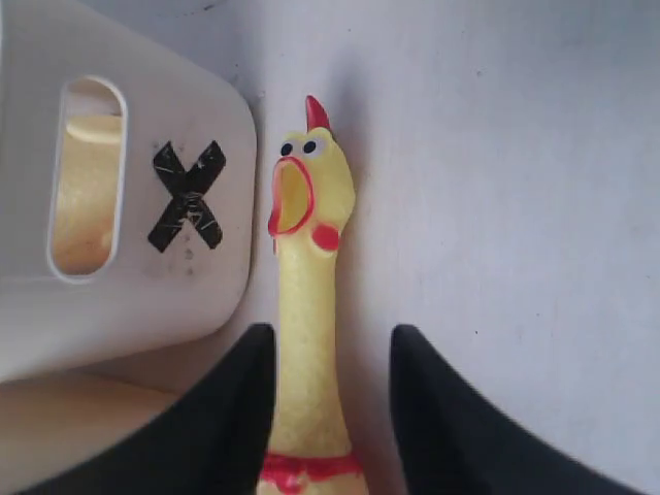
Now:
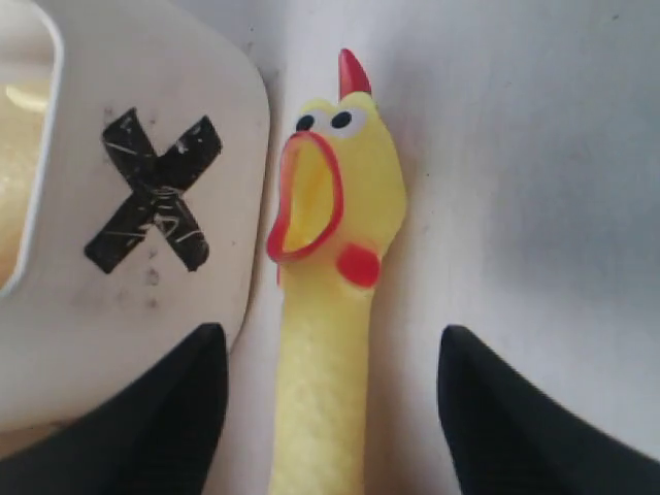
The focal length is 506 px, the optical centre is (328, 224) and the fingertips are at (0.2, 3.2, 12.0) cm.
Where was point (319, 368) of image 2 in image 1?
[304, 302]
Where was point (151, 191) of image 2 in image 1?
[183, 196]
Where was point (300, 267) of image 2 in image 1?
[288, 241]
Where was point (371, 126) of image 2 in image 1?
[330, 149]
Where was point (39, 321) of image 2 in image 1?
[125, 285]
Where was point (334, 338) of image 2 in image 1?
[313, 283]
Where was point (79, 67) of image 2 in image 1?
[136, 119]
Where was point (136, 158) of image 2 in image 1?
[173, 175]
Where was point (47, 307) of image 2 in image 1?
[129, 276]
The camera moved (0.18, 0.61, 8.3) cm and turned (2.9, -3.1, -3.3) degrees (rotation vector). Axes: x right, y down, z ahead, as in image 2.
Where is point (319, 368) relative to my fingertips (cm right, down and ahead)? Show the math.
In image 1: (304, 302)
Lens distortion: small
Corrected for the turn = (304, 302) rotated by (-2.9, 3.1, 3.3) degrees = (326, 328)
Disparity in y = 328 − 368 = -40 px
Pixels from centre = 328 − 224 = 104 px
Depth = (focal length × move down − pixels from centre × move ahead) ÷ disparity = (506 × 0.61 − 104 × 8.3) ÷ (-40) = (308.66 − 863.2) ÷ (-40) = -554.54 ÷ (-40) = 13.9 cm
Right of the camera = (x − centre x) × depth ÷ focal length = (319 − 328) × 13.9 ÷ 506 = -0.2 cm
Down from the camera = (y − centre y) × depth ÷ focal length = (368 − 224) × 13.9 ÷ 506 = 4.0 cm
Offset = (right, down, depth) − fingertips = (-0.2, 4.0, 13.9) − (0.2, 3.2, 12.0) = (-0.4, 0.8, 1.9) cm
If I closed now, would that point be between the fingertips? maybe
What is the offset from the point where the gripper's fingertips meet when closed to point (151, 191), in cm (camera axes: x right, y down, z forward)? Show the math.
In image 1: (183, 196)
Lens distortion: small
Corrected for the turn = (183, 196) rotated by (-2.9, 3.1, 3.3) degrees = (214, 214)
Disparity in x = 214 − 151 = 63 px
Pixels from centre = 214 − 328 = -114 px
Depth = (focal length × move right − pixels from centre × move ahead) ÷ disparity = (506 × 0.18 − (-114) × 8.3) ÷ 63 = (91.08 − (-946.2)) ÷ 63 = 1037.28 ÷ 63 = 16.5 cm
Right of the camera = (x − centre x) × depth ÷ focal length = (151 − 328) × 16.5 ÷ 506 = -5.8 cm
Down from the camera = (y − centre y) × depth ÷ focal length = (191 − 224) × 16.5 ÷ 506 = -1.1 cm
Offset = (right, down, depth) − fingertips = (-5.8, -1.1, 16.5) − (0.2, 3.2, 12.0) = (-6.0, -4.3, 4.5) cm
If I closed now, would that point be between the fingertips? no
